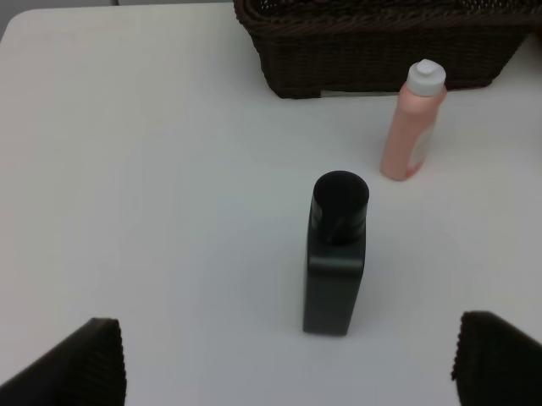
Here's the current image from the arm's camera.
To bring the pink bottle seen at x=412, y=123 to the middle of the view, should the image content be dragged right or left?
Left
I want to add a text label beside the pink bottle seen at x=412, y=123 on its side facing the gripper. Should it go to the left or right of the pink bottle seen at x=412, y=123?
Left
To approach the dark brown basket seen at x=381, y=59, should a gripper at the image's centre head right or left in the picture?
Right
Counting pixel rows from the top of the image, which of the pink bottle seen at x=412, y=123 or the dark green pump bottle seen at x=338, y=263 has the lower row index?
The pink bottle
Suppose two copies of the dark brown basket seen at x=381, y=59 slid sideways at the same speed in opposite directions. Which way, right or left, is the one that exits the photo first going?
Right
